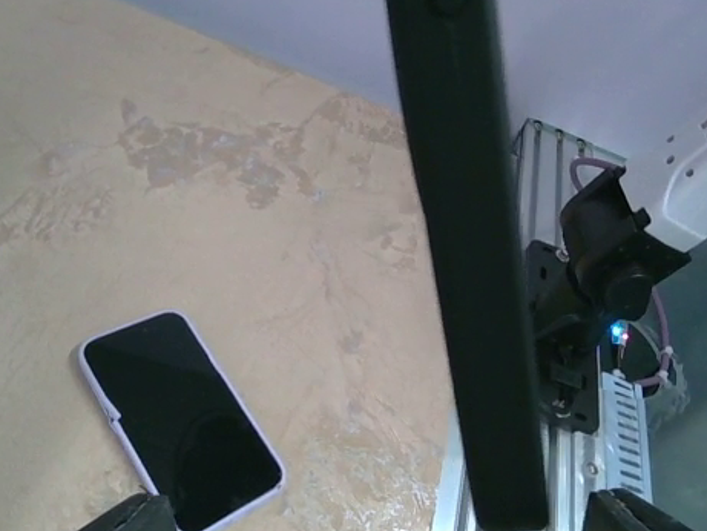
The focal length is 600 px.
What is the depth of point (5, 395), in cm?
36.2
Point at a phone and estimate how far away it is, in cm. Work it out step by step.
Pixel: (195, 445)
Opposite edges: (126, 454), (230, 386)
Size in pixels = √((230 - 126)² + (454 - 386)²) = 124 px
Physical size ≈ 7.5 cm
Distance from the camera = focal length × physical size / size in pixels = 600 × 7.5 / 124 = 36.3 cm
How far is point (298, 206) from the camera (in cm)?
53.4
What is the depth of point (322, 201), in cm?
54.7
